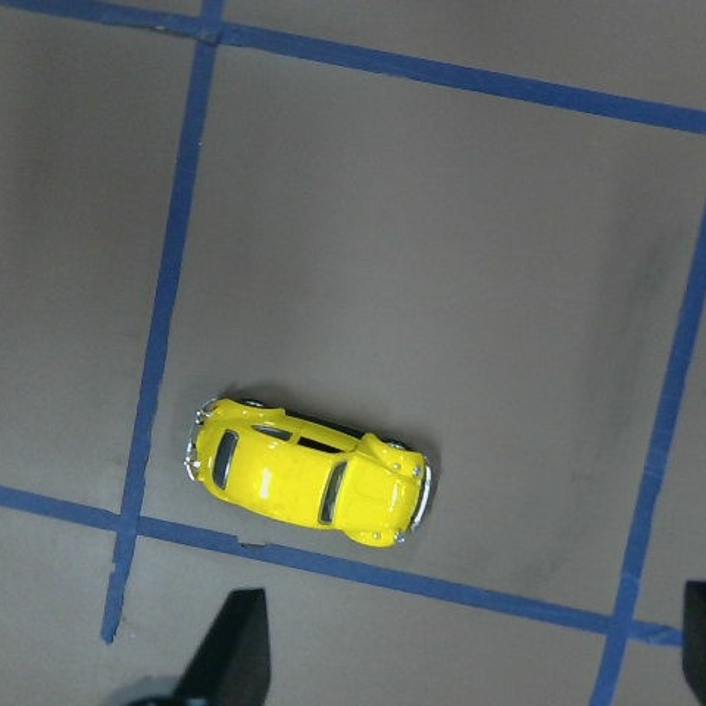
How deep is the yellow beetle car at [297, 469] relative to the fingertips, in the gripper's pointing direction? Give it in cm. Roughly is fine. 14
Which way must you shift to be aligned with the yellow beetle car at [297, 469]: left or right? left
